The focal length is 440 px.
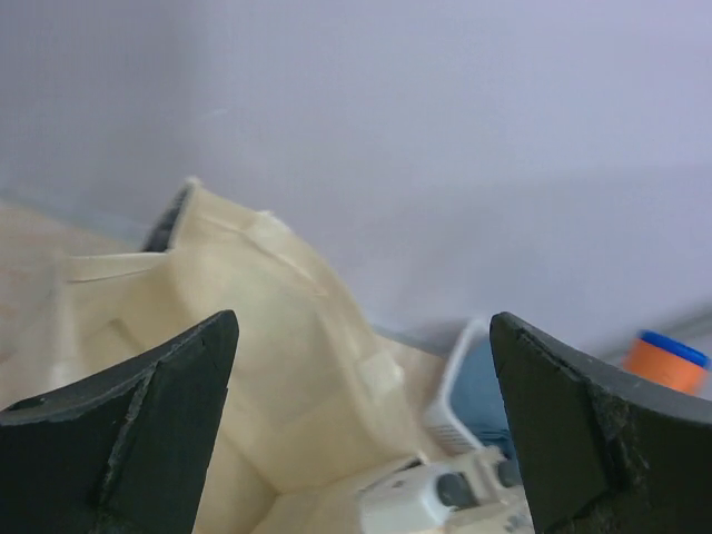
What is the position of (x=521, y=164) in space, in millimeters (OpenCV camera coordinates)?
(208, -135, 564)

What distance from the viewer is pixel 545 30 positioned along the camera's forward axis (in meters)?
0.43

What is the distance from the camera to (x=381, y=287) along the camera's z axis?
2.545ft

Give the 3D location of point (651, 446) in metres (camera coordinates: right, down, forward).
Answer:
(0.045, 0.028, 0.067)

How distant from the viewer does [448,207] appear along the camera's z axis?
0.62 metres

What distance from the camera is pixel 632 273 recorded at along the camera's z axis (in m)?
0.75

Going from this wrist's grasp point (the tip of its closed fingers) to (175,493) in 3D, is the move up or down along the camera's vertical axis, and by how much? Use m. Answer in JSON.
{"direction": "down", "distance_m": 0.035}

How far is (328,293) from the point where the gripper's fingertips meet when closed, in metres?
0.29

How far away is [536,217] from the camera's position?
0.64 metres

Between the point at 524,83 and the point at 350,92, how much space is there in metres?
0.19

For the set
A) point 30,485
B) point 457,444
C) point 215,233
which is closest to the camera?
point 30,485

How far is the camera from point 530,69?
46.5 cm

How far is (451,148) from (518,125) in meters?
0.08

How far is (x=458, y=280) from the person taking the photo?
2.485 feet

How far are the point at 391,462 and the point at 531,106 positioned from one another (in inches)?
16.37

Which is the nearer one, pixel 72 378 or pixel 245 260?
pixel 72 378

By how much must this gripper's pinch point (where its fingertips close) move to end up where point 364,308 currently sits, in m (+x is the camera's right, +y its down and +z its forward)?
(0.004, 0.059, 0.679)

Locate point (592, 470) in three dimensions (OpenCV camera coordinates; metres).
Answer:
(0.045, 0.039, 0.084)

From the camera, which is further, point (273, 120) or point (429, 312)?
point (429, 312)

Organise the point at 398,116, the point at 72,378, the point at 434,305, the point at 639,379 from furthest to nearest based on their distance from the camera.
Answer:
1. the point at 434,305
2. the point at 398,116
3. the point at 72,378
4. the point at 639,379

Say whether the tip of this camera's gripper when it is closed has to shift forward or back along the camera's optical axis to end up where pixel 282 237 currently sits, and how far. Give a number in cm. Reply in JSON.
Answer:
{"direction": "forward", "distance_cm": 26.8}

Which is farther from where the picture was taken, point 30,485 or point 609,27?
point 609,27

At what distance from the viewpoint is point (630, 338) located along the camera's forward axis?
0.92 metres

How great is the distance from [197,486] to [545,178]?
579mm

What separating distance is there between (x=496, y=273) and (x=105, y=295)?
1.948ft

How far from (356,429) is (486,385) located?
0.42 metres

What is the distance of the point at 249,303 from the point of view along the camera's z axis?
0.47m
